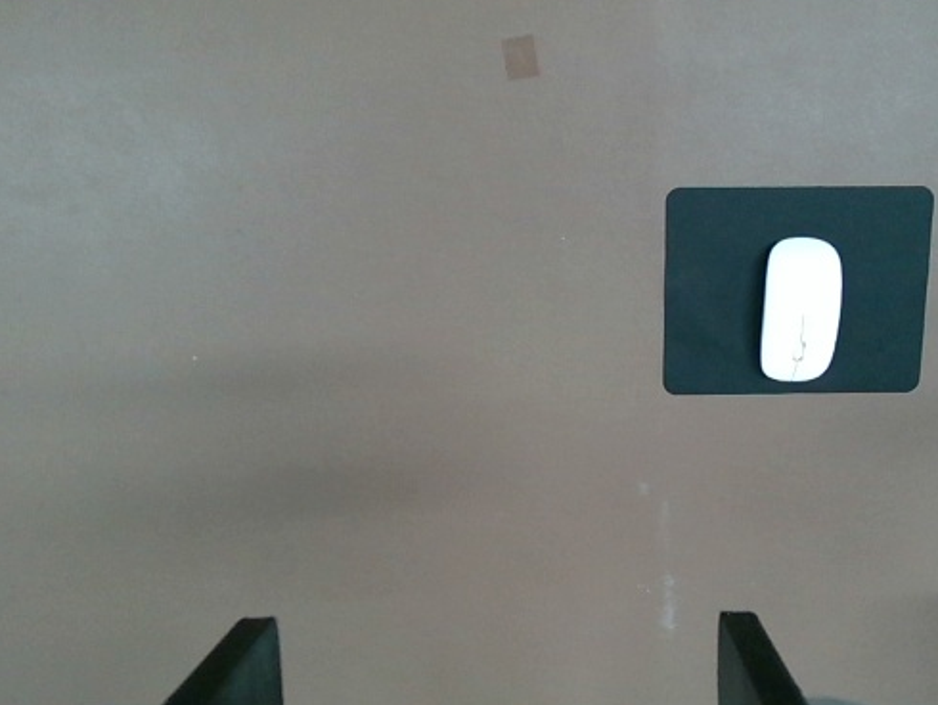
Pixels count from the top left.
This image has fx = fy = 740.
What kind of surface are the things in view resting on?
They are on a flat, plain brownish-grey surface with a few faint marks.
Please tell me how long the mouse at x=803, y=309 is.
I make the mouse at x=803, y=309 about 4.4 inches.
How wide is the mouse at x=803, y=309 where the fingers would close on it?
Close to 2.4 inches.
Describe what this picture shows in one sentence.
A white computer mouse rests on a dark mouse pad on a plain brownish-grey surface, with two dark gripper fingers visible at the bottom edge.
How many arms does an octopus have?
Eight arms
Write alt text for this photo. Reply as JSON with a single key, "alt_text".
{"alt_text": "White computer mouse on a dark rectangular pad, seen from above, with two dark gripper fingertips at the bottom of the frame"}
